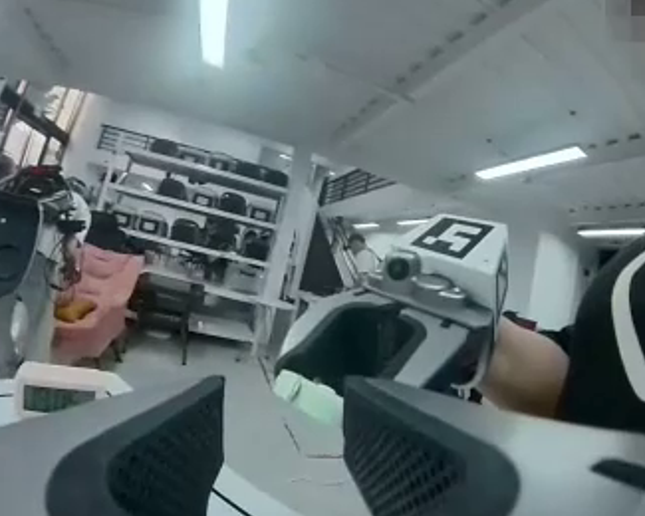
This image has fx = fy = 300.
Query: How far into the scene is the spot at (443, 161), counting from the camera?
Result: I'd say 368.7cm.
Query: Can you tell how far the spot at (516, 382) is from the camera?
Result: It's roughly 27.4cm from the lens.
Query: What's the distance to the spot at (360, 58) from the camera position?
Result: Roughly 222.7cm.
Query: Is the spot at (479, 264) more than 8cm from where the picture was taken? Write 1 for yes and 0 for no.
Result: 1
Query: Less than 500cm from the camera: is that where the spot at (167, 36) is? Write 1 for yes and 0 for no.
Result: 1
